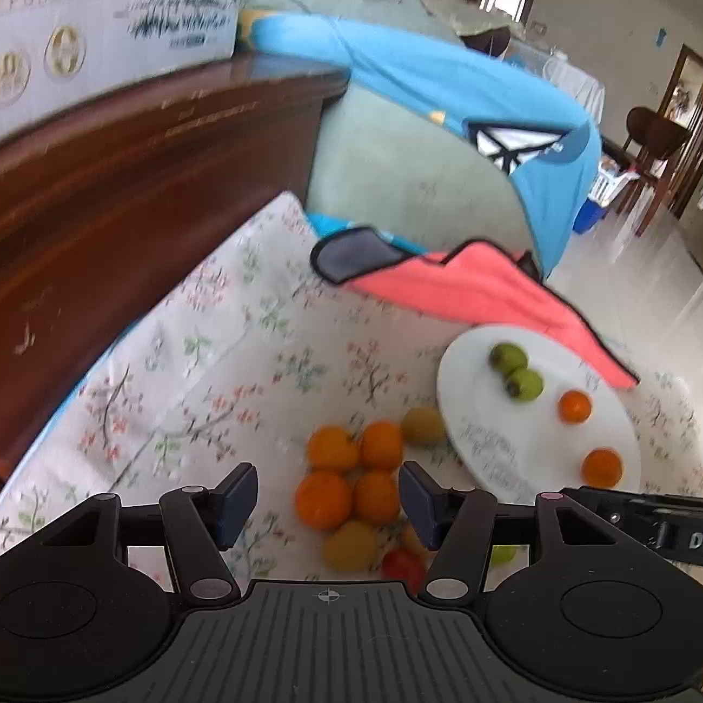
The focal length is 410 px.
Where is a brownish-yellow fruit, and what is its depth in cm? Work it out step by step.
Position in the image: (424, 428)
Edges: (418, 406), (426, 445)
Apparent size = √((426 - 418)² + (445 - 406)²) = 40 px
True size ≈ 2.6 cm
Distance from the camera = focal length × true size / apparent size = 410 × 2.6 / 40 = 26.6 cm
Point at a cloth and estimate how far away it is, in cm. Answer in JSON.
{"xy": [432, 77], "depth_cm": 32.4}
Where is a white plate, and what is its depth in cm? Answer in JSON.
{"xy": [519, 450], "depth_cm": 27.4}
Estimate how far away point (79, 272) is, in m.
0.19
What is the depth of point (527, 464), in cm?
26.6
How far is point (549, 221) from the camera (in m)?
0.38
